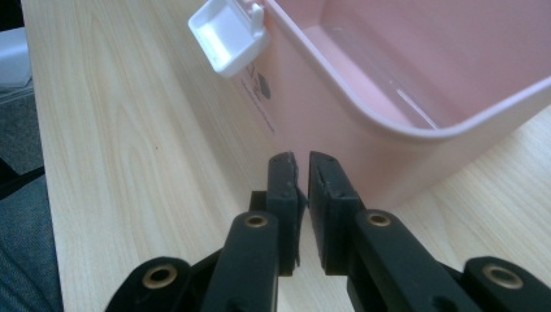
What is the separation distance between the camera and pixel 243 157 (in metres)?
0.229

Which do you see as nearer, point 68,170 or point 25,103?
point 68,170

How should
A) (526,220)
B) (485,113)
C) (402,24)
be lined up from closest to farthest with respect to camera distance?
(485,113) < (526,220) < (402,24)

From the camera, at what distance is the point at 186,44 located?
0.295 meters

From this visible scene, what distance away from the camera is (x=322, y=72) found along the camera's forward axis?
9.7 cm

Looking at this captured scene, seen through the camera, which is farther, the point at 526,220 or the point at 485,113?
the point at 526,220

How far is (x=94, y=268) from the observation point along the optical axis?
0.608 feet

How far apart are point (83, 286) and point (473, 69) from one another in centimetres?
31.0

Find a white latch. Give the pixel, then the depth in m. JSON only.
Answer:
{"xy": [228, 34], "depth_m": 0.145}

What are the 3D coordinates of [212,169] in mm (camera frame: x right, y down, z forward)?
(-49, 11, 224)

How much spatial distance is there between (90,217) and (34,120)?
3.686 ft

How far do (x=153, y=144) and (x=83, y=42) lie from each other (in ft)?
0.527

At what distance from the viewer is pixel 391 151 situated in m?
0.102

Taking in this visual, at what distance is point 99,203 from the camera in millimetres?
208

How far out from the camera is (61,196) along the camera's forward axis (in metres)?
0.210

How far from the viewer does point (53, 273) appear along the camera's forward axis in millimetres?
248

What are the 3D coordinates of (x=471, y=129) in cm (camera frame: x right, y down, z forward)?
(6.4, -0.9, 9.2)

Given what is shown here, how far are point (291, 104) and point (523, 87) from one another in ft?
0.509
